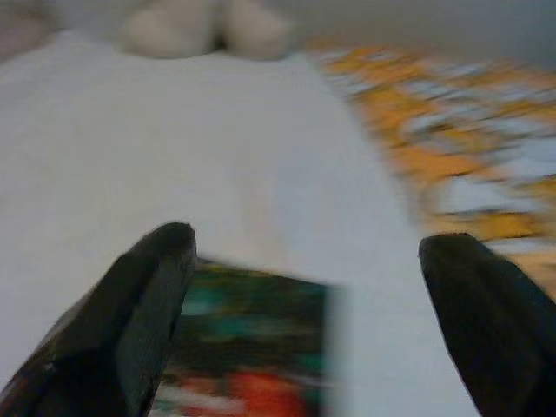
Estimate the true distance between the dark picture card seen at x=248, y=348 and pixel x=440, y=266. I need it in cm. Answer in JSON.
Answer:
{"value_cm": 21.1}
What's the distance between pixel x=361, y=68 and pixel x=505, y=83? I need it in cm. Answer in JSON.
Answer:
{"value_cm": 40.3}
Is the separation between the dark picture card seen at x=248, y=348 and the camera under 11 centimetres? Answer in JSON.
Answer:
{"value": false}
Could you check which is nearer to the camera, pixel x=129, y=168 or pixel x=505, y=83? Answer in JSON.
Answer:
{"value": "pixel x=129, y=168"}
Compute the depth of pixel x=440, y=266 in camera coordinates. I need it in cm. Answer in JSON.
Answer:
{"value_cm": 9.0}
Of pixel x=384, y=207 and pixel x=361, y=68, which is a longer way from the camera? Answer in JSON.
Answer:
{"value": "pixel x=361, y=68"}
